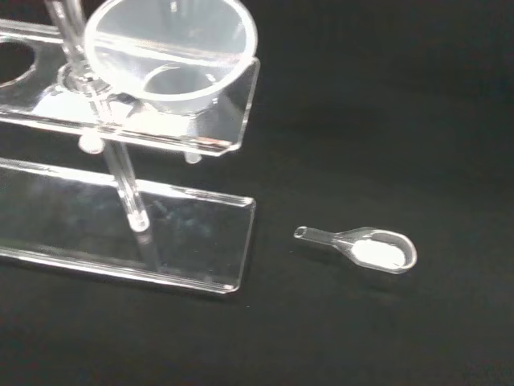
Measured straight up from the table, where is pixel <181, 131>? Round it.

Measured up from the table, pixel <181, 131> is at 18 cm.

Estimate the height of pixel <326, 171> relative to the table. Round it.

Pixel <326, 171> is 0 cm above the table.

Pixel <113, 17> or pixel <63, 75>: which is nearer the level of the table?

Of pixel <113, 17> and pixel <63, 75>, pixel <63, 75> is lower.

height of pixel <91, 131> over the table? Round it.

Measured up from the table, pixel <91, 131> is at 18 cm.

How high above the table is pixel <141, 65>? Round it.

Pixel <141, 65> is 19 cm above the table.

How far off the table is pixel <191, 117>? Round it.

Pixel <191, 117> is 18 cm above the table.

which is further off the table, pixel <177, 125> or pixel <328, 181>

Of pixel <177, 125> and pixel <328, 181>, pixel <177, 125> is higher.

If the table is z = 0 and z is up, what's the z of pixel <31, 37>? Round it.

Measured up from the table, pixel <31, 37> is at 19 cm.

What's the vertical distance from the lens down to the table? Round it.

The camera is 40 cm above the table.

